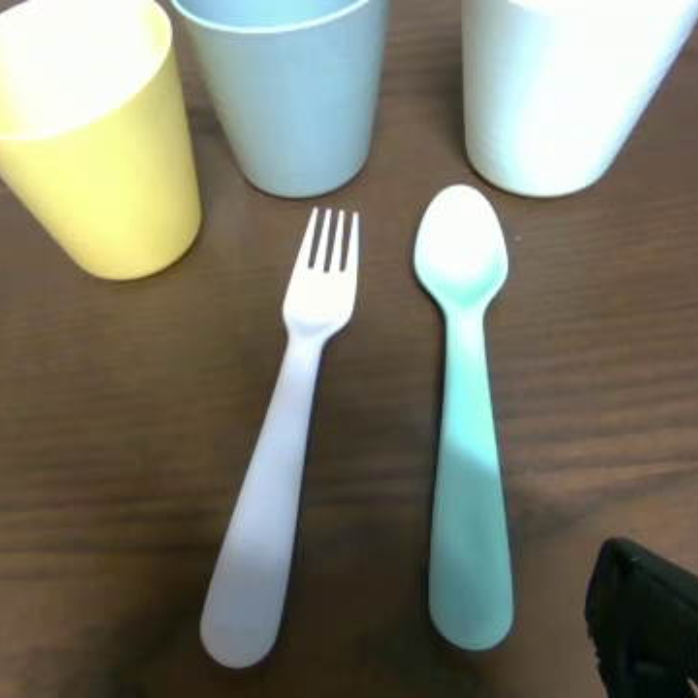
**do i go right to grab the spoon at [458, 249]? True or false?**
True.

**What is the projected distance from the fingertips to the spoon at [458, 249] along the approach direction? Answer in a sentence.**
The remaining forward travel before the fingers are even with the spoon at [458, 249] is 15.8 cm.

